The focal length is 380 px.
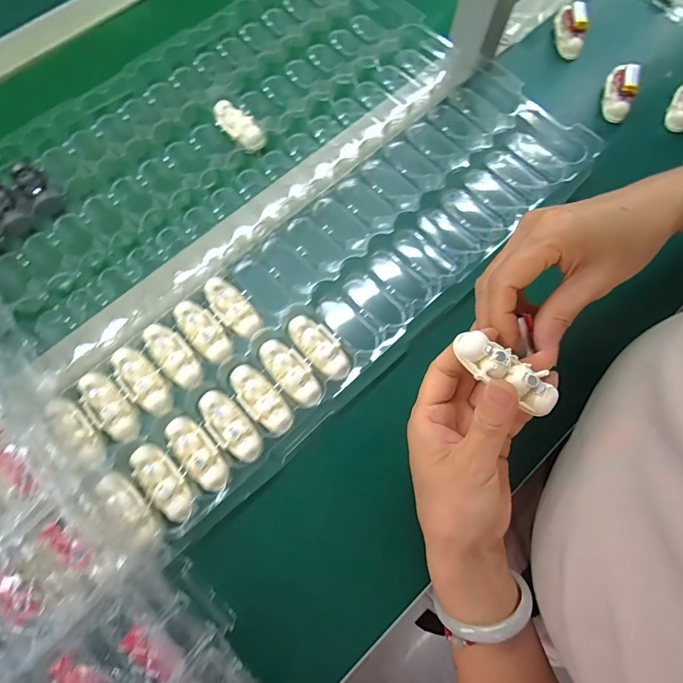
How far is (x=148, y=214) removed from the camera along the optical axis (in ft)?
1.114

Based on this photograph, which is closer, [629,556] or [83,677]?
[629,556]

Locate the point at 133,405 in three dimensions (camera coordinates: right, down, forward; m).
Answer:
(-0.165, 0.051, 0.305)

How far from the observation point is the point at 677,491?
0.593ft

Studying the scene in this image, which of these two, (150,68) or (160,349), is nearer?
(160,349)

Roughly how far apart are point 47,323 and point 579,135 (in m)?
0.498

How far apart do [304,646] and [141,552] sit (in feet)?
0.408

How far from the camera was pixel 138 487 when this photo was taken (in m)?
0.286

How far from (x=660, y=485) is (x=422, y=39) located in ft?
1.477

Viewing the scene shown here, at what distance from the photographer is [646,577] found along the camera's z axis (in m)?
0.176

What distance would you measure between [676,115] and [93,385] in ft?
1.930

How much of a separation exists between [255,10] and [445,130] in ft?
0.830

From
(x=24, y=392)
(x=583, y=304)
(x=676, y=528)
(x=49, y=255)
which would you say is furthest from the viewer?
(x=49, y=255)

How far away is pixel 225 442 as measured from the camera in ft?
0.961

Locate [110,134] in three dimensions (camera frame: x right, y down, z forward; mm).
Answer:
(-241, -216, 401)

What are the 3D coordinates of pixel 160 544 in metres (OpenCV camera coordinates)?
(-0.122, 0.137, 0.259)

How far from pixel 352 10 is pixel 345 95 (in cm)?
12.2

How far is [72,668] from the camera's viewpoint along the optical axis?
0.741ft

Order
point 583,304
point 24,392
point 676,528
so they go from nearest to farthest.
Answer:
point 676,528, point 583,304, point 24,392

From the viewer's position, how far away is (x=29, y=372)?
29.0 cm

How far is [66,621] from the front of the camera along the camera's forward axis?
0.229 meters

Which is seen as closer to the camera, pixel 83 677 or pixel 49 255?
pixel 83 677

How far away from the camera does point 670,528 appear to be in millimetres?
177
